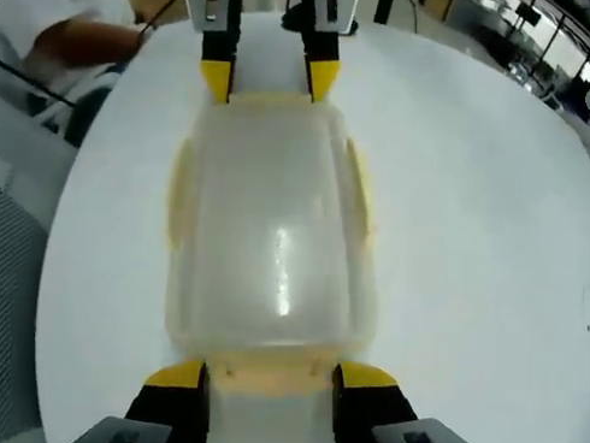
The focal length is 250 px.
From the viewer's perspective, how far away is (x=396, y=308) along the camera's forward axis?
13.6 centimetres

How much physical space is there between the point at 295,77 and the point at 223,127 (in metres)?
0.092

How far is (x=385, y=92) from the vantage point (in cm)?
22.2

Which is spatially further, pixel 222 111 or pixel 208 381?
pixel 222 111

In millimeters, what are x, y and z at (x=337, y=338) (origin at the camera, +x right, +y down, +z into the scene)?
(24, 62, 126)

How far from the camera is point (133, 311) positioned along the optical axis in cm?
12.0

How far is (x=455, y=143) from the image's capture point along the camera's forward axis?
203 millimetres

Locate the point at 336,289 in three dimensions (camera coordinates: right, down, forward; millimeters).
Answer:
(24, 37, 137)

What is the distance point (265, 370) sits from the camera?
0.109 metres

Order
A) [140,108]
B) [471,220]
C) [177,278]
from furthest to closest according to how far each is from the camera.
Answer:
1. [140,108]
2. [471,220]
3. [177,278]

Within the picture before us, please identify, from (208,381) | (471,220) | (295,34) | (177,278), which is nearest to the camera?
(208,381)

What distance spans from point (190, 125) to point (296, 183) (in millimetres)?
99

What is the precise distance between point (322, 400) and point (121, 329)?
0.122m

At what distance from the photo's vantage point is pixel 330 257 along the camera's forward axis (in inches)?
5.70

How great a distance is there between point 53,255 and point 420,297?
0.851ft

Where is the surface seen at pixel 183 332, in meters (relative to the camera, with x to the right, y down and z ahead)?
(-0.060, 0.060, 0.119)

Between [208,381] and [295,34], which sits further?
[295,34]

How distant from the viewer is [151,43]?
252 millimetres

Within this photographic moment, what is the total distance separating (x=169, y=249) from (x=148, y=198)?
4.3cm

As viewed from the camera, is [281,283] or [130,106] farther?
[130,106]

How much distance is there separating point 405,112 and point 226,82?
0.160 m

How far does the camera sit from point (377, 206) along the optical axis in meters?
0.163

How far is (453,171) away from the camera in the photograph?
0.612ft
